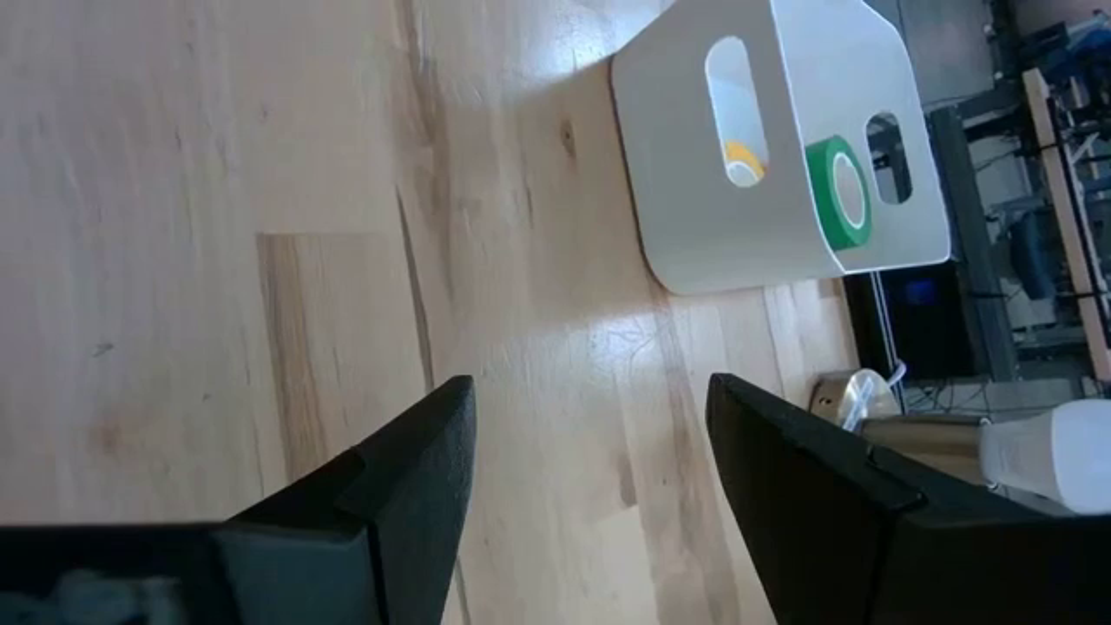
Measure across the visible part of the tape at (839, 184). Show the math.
Real span ≈ 6.0 cm
Opposite edges: (827, 139), (854, 247)
Span in the image = √((854 - 827)² + (247 - 139)²) = 111 px
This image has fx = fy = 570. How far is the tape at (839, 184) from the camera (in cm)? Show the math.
Depth = focal length × real span / span in the image = 570 × 6.0 / 111 = 30.8 cm
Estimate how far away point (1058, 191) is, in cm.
226.3
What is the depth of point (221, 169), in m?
0.146
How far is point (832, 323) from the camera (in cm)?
40.1
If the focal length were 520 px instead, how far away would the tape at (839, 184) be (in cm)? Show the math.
Depth = focal length × real span / span in the image = 520 × 6.0 / 111 = 28.1 cm
